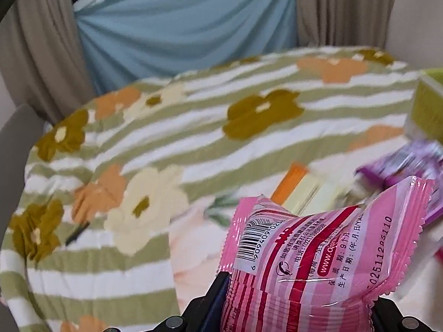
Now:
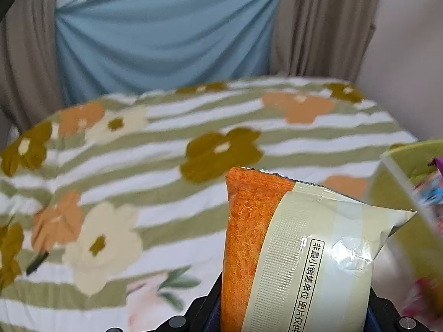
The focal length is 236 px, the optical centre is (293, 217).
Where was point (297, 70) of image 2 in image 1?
[327, 40]
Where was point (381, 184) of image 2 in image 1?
[422, 99]
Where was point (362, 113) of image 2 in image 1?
[395, 73]
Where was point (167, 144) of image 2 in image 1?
[208, 110]
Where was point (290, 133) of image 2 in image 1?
[328, 92]
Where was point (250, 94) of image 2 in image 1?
[285, 62]
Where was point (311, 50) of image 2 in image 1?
[337, 20]
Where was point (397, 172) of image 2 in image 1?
[438, 86]
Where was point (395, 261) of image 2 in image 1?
out of view
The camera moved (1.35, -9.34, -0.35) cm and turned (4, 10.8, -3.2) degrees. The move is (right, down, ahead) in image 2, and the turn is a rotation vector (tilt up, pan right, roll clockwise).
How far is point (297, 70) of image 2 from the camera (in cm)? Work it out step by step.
Match in image 1: (327, 40)
Lens distortion: too large to triangulate
Estimated depth ≈ 118.6 cm
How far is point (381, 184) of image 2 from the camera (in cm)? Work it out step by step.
Match in image 1: (422, 99)
Lens distortion: too large to triangulate
Estimated depth ≈ 33.4 cm
